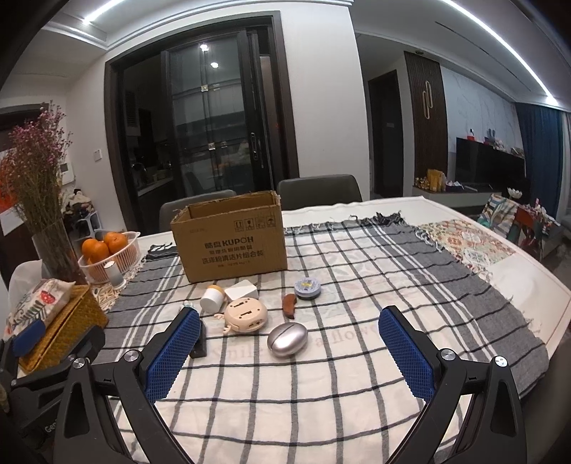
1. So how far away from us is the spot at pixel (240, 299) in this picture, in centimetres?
36.0 cm
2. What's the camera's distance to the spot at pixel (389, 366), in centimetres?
24.5 cm
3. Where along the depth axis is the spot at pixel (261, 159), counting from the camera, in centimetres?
163.0 cm
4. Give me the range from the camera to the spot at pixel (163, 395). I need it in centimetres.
6.1 cm
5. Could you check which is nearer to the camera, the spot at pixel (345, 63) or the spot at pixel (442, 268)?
the spot at pixel (442, 268)
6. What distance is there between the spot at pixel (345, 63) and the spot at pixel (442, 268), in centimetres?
169.4 cm
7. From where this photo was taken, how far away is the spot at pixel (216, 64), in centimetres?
123.2 cm
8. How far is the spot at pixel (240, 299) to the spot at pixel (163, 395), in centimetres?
30.2 cm
